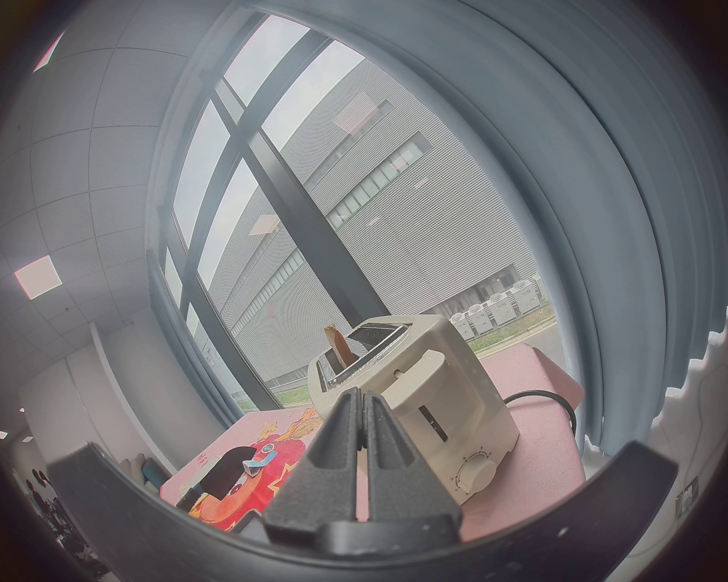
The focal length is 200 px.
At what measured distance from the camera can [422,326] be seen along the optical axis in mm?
144

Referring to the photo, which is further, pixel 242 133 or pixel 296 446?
pixel 242 133

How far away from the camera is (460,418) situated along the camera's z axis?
0.123m

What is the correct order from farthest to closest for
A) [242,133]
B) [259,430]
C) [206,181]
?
1. [206,181]
2. [242,133]
3. [259,430]

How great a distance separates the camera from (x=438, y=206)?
485 millimetres

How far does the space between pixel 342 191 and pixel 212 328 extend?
5.333 ft

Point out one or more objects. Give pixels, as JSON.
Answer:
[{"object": "lever", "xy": [414, 372]}, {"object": "bread", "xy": [338, 345]}]

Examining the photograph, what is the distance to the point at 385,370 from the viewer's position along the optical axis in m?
0.121

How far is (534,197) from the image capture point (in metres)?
0.267

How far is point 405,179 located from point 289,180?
1.489ft

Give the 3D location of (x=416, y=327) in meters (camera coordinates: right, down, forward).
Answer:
(0.041, 0.029, 0.154)

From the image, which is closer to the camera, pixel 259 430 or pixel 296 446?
pixel 296 446

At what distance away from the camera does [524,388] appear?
18.3cm

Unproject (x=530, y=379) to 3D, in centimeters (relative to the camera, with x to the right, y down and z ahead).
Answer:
(20.5, 10.9, 18.7)

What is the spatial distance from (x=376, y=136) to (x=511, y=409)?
2.183 ft

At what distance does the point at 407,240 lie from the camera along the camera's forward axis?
56.0cm

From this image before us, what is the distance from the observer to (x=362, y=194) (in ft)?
1.844

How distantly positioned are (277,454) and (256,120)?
1.261 meters
